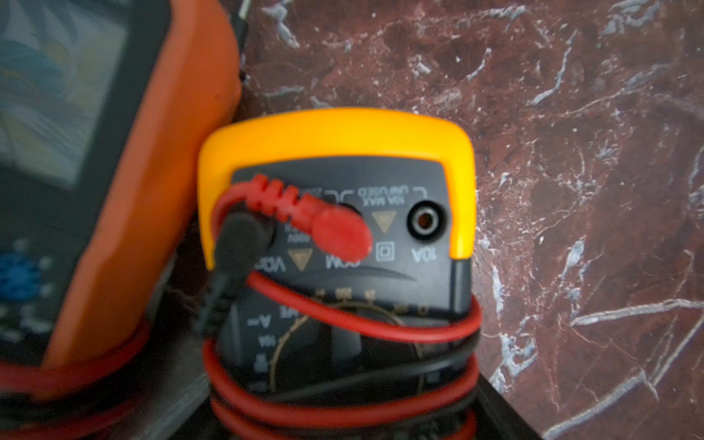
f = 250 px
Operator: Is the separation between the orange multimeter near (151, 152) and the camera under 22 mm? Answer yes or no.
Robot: No
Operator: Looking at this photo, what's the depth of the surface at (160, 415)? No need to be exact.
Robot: 93 mm
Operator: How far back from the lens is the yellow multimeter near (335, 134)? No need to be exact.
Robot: 58 mm
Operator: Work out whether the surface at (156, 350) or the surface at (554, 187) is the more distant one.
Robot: The surface at (554, 187)
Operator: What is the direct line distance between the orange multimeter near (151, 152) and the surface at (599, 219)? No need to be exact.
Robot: 180 mm
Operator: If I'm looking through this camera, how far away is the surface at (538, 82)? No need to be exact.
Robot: 110 mm
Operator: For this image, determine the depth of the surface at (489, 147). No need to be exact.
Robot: 109 mm
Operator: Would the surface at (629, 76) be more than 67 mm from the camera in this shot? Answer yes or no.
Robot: Yes
